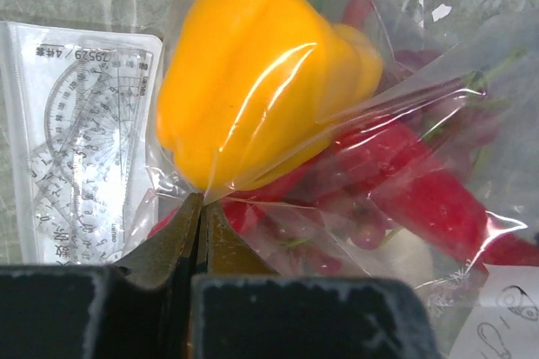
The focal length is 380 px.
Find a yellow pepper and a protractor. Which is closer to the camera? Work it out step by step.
Yellow pepper: pixel (252, 67), depth ≈ 11.3 cm
Protractor: pixel (83, 146), depth ≈ 20.1 cm
Depths: 11.3 < 20.1
Answer: yellow pepper
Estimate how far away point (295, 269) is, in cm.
17.0
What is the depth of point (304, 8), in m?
0.11
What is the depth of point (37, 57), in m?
0.18
